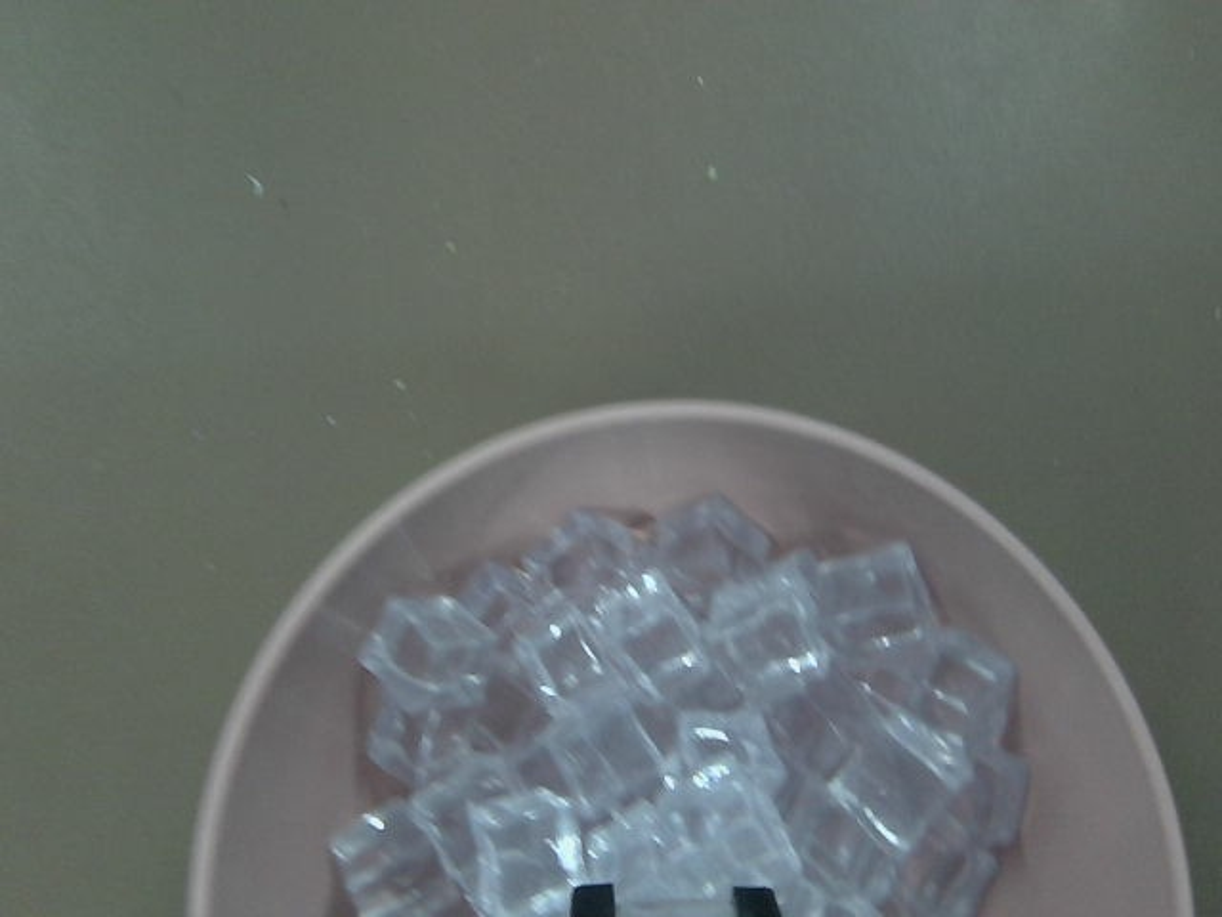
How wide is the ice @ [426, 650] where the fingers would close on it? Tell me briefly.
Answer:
It's about 2.9cm across.
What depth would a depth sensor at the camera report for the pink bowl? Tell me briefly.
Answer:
About 19.5cm from the camera.
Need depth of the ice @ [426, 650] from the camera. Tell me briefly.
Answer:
Approximately 21.7cm.
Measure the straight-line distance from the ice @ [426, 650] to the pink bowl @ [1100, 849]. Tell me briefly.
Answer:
The distance is about 16.0cm.
